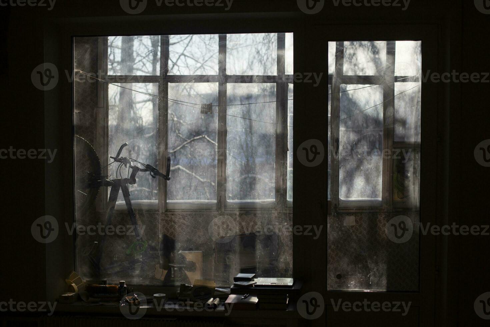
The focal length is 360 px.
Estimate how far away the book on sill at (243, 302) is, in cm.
204.5
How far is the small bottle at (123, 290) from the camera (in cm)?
225.2
